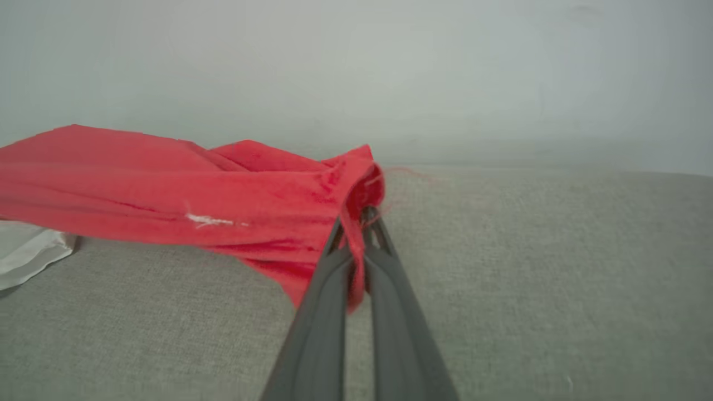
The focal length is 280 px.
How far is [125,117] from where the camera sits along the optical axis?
1.294 ft

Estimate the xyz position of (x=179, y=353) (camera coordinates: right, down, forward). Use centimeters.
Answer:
(-10.2, 9.0, 15.3)

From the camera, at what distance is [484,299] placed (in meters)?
0.160

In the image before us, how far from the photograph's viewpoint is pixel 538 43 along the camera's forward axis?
270 millimetres

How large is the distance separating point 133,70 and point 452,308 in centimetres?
44.0

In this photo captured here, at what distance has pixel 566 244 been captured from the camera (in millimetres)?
179

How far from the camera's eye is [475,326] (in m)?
0.152

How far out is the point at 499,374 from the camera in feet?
0.446

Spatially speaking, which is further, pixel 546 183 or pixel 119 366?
pixel 546 183

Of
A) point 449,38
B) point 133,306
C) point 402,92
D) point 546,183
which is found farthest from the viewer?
point 402,92

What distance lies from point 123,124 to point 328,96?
328 mm

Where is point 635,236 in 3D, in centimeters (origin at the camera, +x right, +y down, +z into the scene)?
(19.0, 2.7, 17.7)

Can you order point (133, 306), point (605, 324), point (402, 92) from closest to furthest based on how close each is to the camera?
point (605, 324), point (133, 306), point (402, 92)

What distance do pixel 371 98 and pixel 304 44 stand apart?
9.7cm

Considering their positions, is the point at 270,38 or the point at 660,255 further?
the point at 270,38

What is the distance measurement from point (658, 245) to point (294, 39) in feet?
1.160

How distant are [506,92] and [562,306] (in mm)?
252

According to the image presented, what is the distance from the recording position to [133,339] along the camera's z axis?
0.160 meters

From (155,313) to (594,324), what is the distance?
261mm

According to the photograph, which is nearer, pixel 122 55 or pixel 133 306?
pixel 133 306

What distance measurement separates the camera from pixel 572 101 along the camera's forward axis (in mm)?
314

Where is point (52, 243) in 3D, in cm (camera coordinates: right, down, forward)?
(-25.3, 3.8, 21.5)

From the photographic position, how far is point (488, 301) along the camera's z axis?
0.159 m
